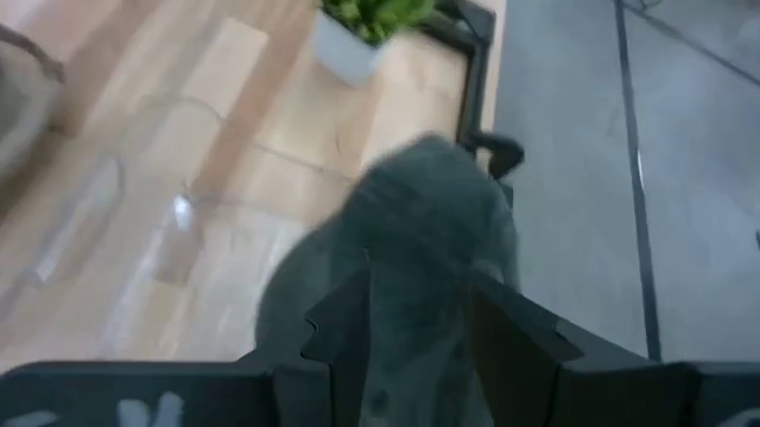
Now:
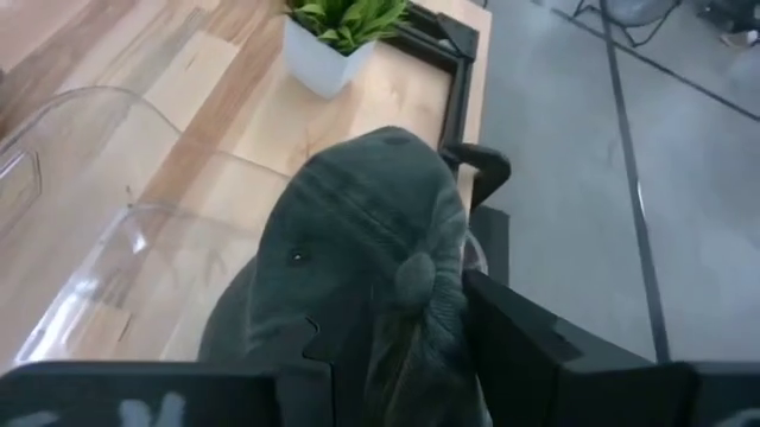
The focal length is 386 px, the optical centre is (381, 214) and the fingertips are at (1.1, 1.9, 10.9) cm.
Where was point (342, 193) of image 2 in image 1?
[406, 203]
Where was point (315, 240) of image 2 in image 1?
[380, 240]
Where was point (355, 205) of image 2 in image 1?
[419, 214]
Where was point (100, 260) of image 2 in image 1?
[162, 244]
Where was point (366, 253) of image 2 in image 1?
[426, 254]
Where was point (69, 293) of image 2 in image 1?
[140, 274]
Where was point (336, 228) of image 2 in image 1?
[403, 232]
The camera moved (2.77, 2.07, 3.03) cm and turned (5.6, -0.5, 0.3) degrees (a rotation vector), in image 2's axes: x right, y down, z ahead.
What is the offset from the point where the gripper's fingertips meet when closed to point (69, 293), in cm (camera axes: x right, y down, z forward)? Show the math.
In image 1: (140, 274)
Lens distortion: small
Corrected for the turn = (140, 274) rotated by (-5.6, 0.5, -0.3) degrees = (140, 314)
Disparity in x = 140 - 69 = 71 px
Pixels from centre = 140 - 381 = -241 px
Depth = (focal length × move right - pixels from centre × move ahead) / disparity = (386 × 2.77 - (-241) × 3.03) / 71 = (1069.22 - (-730.23)) / 71 = 1799.45 / 71 = 25.3 cm
Right of the camera ≈ -20.7 cm
Down from the camera ≈ 5.3 cm
From the fingertips = (right, down, depth) - fingertips = (-20.7, 5.3, 25.3) - (1.1, 1.9, 10.9) = (-21.8, 3.4, 14.4) cm
Between the fingers? no
